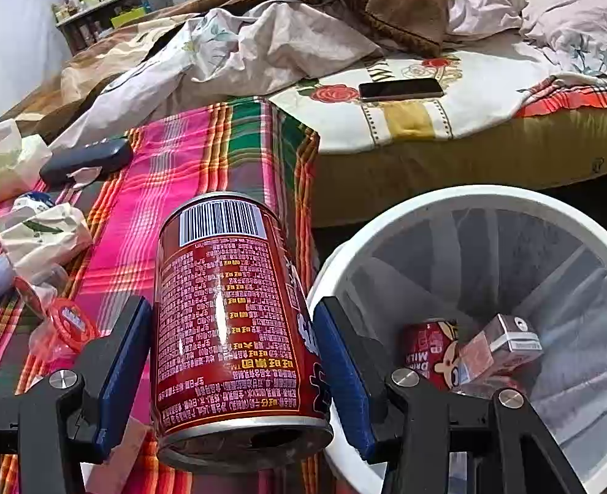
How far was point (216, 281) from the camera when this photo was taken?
0.341ft

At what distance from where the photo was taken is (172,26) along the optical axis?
126.8cm

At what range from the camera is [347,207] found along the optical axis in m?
0.652

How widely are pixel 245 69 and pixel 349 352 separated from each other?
0.710 m

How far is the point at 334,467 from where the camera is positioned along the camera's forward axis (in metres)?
0.168

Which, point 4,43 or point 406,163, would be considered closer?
point 406,163

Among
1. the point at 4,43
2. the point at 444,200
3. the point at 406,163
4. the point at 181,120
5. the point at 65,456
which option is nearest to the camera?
the point at 65,456

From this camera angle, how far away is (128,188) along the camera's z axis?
14.89 inches

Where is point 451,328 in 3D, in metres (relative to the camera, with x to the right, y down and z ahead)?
(0.126, 0.069, 0.295)

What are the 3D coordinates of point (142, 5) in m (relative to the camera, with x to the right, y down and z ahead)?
(-0.960, -1.530, 1.879)

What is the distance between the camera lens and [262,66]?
2.356 ft

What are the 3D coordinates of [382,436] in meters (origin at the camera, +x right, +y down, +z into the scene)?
(0.018, 0.040, 0.072)

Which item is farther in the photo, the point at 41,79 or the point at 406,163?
the point at 41,79

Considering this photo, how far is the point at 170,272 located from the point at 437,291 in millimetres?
275

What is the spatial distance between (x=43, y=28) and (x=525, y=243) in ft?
8.723

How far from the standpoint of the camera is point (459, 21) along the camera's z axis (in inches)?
28.45

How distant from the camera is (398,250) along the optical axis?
11.21 inches

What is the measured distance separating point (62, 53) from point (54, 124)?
199.1 cm

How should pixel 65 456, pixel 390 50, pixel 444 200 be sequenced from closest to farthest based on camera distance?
1. pixel 65 456
2. pixel 444 200
3. pixel 390 50

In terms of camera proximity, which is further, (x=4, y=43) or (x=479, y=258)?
(x=4, y=43)

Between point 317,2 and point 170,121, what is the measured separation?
514mm

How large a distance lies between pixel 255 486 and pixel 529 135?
652mm

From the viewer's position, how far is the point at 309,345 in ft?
0.340
